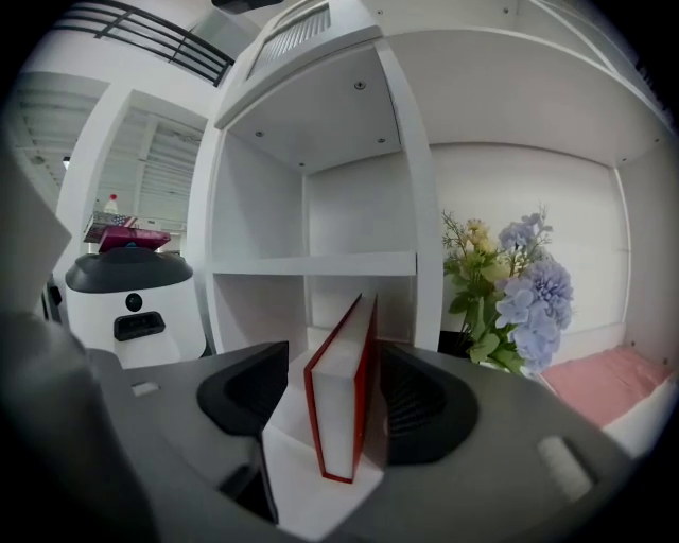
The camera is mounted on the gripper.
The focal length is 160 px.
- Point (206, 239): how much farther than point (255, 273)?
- From the camera, point (206, 239) is more distant than point (255, 273) by 5 cm.
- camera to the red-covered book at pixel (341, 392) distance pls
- The red-covered book at pixel (341, 392) lies at roughly 9 cm from the camera.
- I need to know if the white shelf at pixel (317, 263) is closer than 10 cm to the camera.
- no
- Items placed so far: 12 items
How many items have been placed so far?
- So far, 12 items have been placed.
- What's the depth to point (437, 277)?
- In camera coordinates, point (437, 277) has a depth of 8 cm.
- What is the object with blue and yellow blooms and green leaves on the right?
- A bunch of flowers
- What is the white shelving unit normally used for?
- It is normally used for storing and displaying items.
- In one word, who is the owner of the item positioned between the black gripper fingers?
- Unknown
